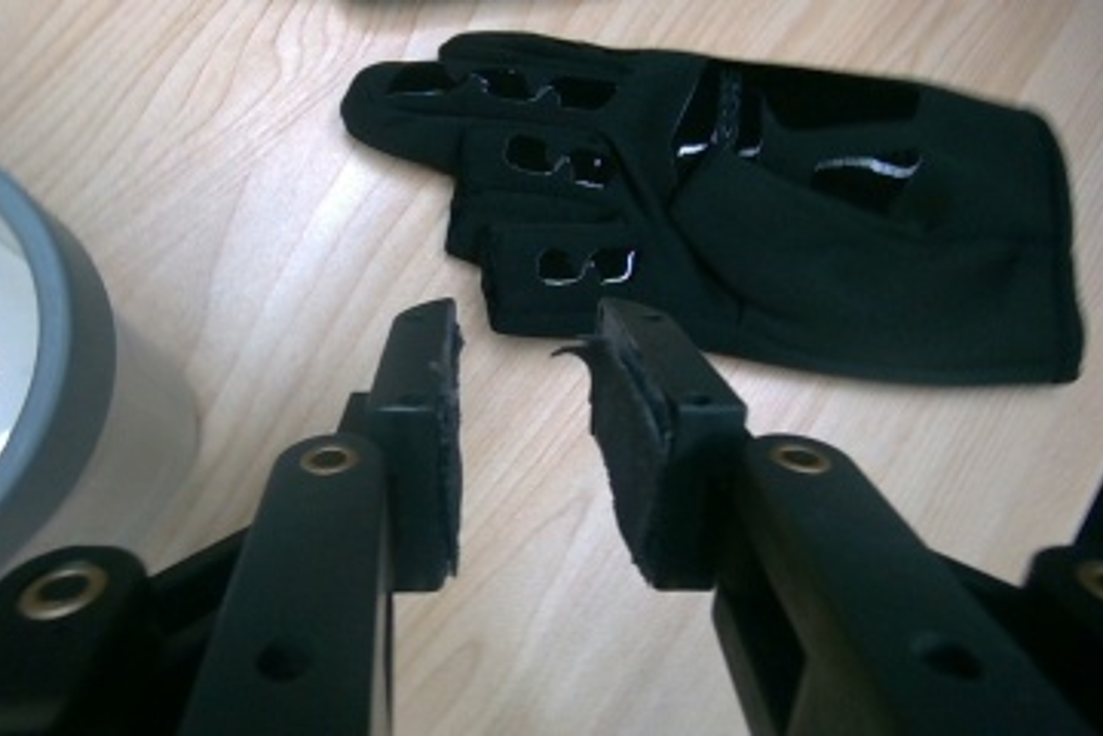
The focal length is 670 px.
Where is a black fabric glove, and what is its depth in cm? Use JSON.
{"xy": [825, 210], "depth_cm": 19.3}
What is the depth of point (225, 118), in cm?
19.9
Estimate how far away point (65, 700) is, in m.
0.049
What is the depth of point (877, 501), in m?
0.069
